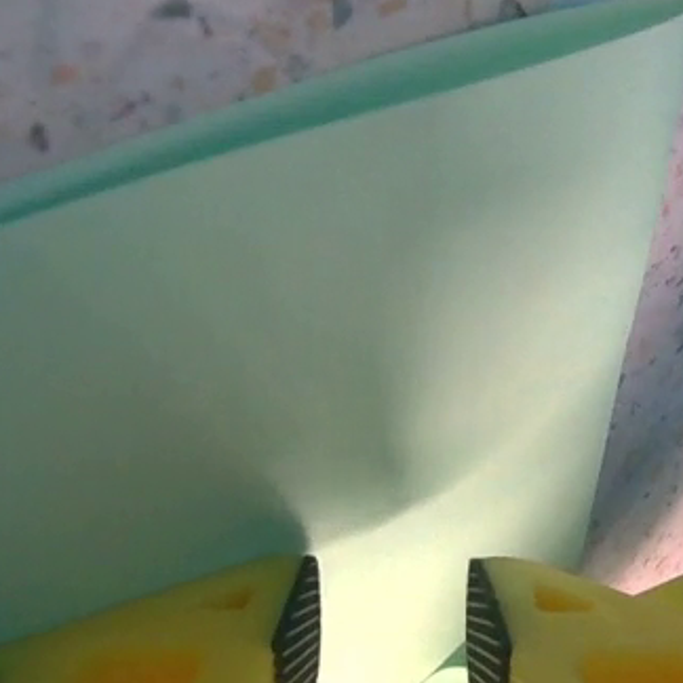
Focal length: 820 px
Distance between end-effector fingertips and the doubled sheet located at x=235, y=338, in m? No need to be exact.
0.04 m
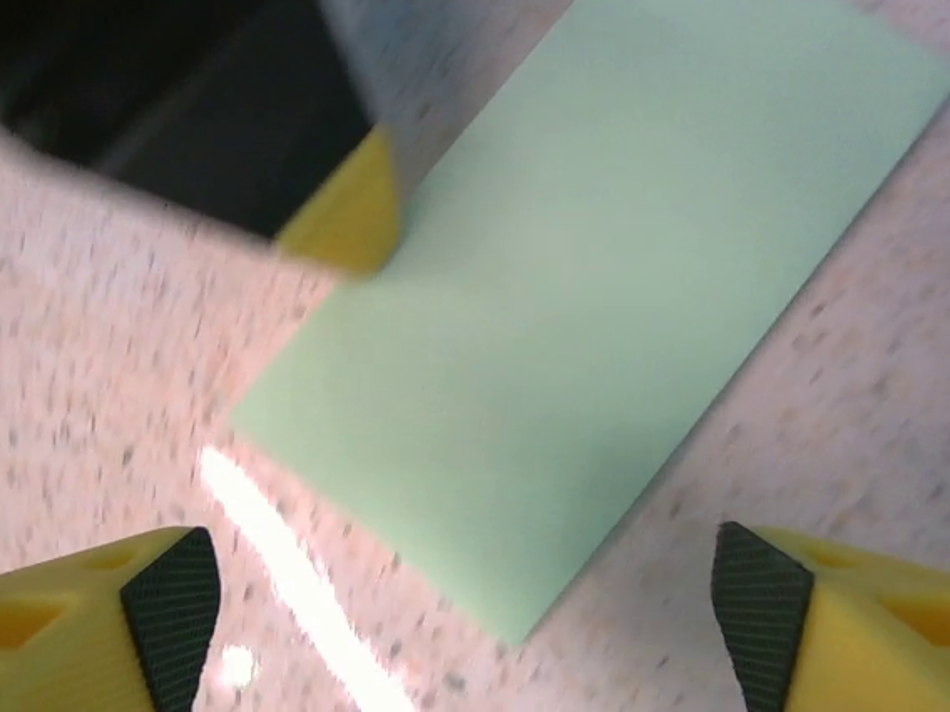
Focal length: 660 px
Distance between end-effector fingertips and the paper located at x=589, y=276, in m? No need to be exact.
0.11 m
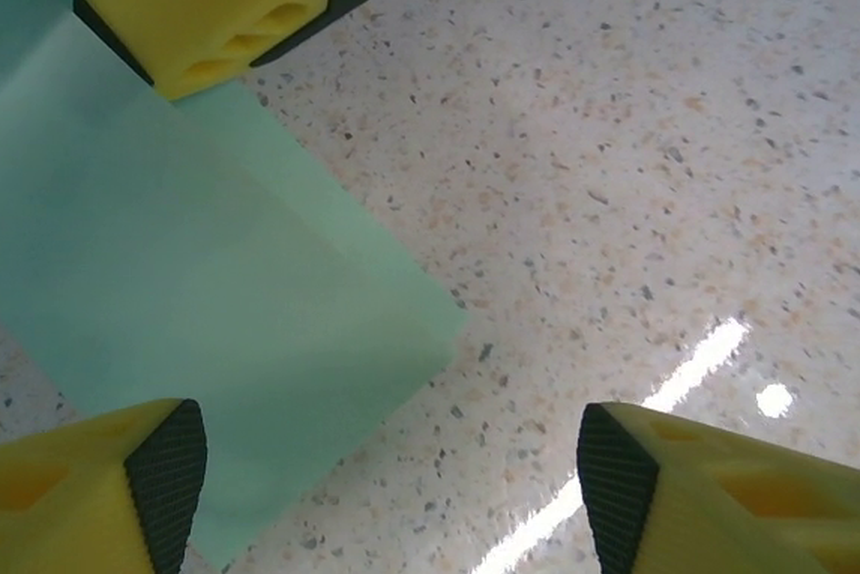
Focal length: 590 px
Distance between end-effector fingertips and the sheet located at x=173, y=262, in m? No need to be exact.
0.10 m
